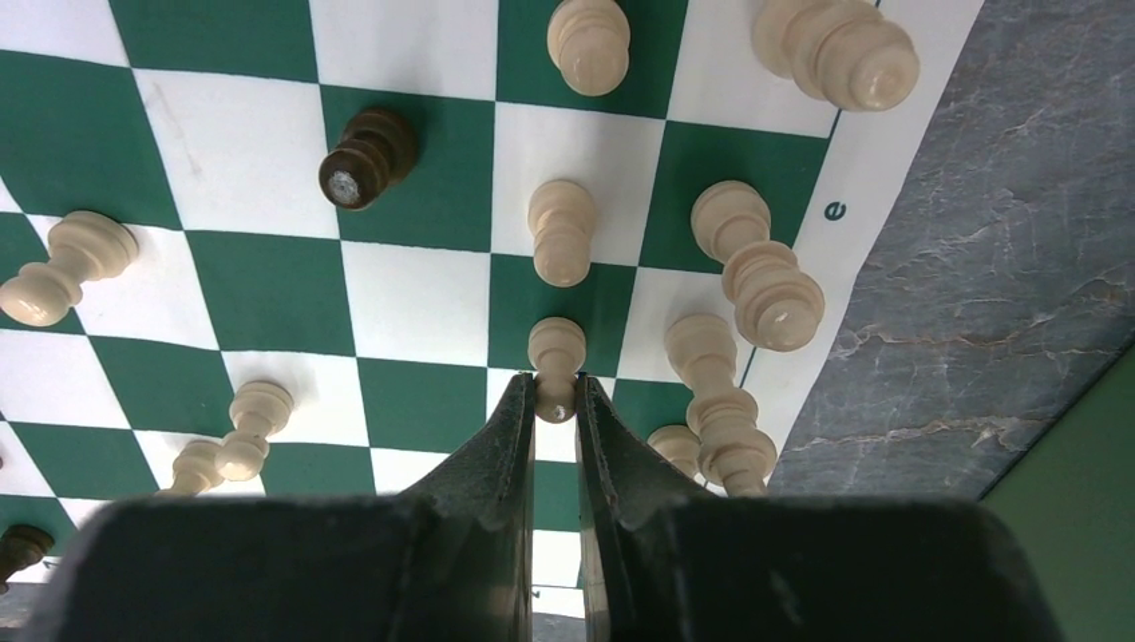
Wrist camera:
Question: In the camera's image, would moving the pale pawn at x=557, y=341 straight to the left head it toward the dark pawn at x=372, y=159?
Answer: yes

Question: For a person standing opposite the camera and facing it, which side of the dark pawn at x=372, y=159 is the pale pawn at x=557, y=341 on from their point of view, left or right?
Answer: left

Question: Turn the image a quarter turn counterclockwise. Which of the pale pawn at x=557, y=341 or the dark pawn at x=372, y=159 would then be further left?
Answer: the dark pawn

